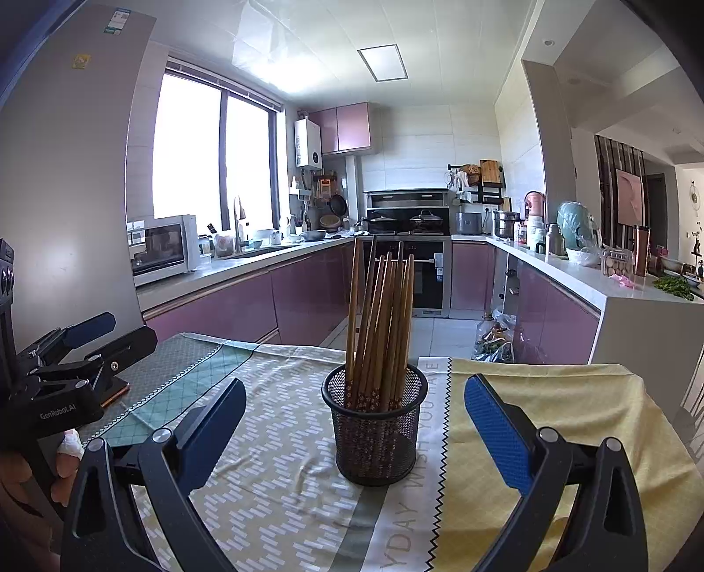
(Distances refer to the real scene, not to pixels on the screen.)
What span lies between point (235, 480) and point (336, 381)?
0.15m

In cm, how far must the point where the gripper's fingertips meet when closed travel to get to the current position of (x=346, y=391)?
11.7

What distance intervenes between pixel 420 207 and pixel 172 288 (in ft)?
7.73

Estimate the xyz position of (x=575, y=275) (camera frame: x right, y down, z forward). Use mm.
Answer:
(671, -88, 607)

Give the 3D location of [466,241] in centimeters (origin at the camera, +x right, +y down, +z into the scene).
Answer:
(98.8, -54.9, 216.6)

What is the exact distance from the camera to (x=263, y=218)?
2.28 m

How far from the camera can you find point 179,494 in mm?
42

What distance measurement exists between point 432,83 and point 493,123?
87.7cm

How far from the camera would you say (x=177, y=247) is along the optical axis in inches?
35.37

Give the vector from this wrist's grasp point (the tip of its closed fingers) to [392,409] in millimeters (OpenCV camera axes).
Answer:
(34, 57, 98)

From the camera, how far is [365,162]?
272.7 centimetres

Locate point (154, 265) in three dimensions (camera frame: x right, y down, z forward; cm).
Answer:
(-76.5, -15.1, 82.7)

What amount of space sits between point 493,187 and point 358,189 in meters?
1.48

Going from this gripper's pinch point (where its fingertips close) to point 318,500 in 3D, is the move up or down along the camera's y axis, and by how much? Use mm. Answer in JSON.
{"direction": "down", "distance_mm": 138}

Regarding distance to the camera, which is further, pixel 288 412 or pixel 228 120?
pixel 228 120

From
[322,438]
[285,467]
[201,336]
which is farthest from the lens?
[201,336]

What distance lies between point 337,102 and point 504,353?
2725 mm

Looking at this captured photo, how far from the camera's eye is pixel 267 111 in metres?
2.03

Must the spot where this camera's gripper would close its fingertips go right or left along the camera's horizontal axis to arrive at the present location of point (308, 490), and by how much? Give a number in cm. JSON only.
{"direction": "left", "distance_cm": 4.2}

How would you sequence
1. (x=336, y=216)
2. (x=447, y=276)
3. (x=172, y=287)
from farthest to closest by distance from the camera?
(x=336, y=216) > (x=447, y=276) > (x=172, y=287)

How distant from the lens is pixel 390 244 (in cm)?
239.3

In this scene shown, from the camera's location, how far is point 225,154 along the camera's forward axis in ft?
5.38

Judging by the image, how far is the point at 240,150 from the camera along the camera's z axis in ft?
5.99

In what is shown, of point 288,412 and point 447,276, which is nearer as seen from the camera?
point 288,412

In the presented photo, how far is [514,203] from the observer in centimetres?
208.4

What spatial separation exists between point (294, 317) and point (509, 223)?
1707 mm

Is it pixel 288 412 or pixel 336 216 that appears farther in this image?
pixel 336 216
